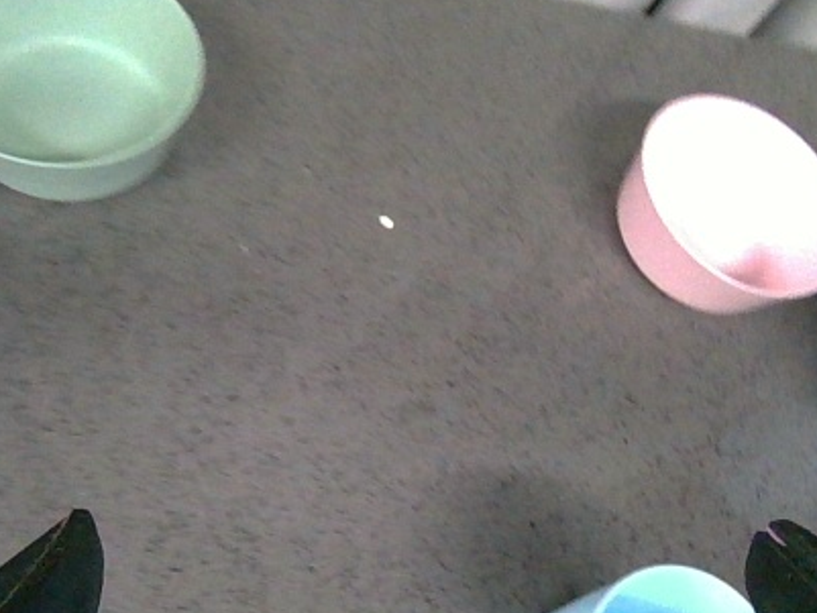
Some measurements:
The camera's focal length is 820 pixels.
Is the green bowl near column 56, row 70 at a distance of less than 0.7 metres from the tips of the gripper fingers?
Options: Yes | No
Yes
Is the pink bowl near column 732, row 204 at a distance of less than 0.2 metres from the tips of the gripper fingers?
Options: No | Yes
No
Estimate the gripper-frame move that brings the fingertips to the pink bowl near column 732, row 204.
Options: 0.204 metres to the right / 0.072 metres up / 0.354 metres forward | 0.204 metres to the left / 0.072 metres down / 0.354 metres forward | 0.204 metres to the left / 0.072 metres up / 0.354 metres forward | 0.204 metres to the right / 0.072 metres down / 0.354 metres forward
0.204 metres to the right / 0.072 metres down / 0.354 metres forward
